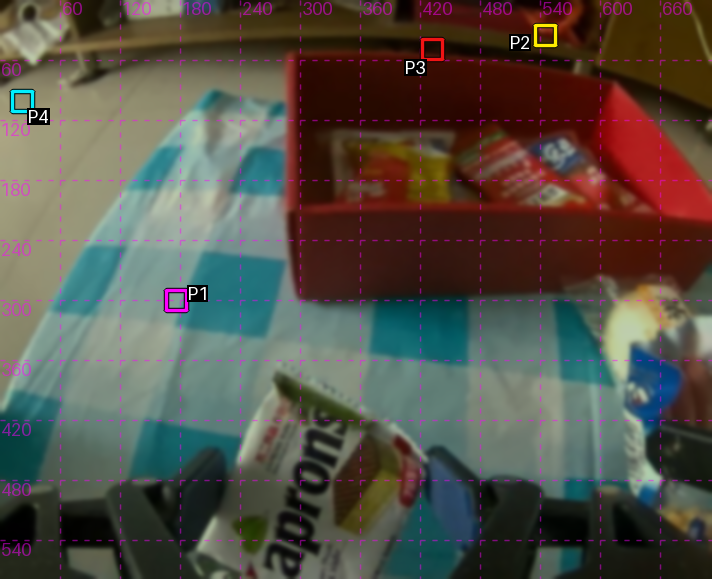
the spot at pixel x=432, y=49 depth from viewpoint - 92.5 centimetres.
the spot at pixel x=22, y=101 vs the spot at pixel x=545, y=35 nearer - The spot at pixel x=545, y=35.
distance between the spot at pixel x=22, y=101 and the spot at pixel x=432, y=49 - 98.6 centimetres.
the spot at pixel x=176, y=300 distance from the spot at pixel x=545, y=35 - 84.6 centimetres.
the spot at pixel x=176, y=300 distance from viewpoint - 26.2 centimetres.
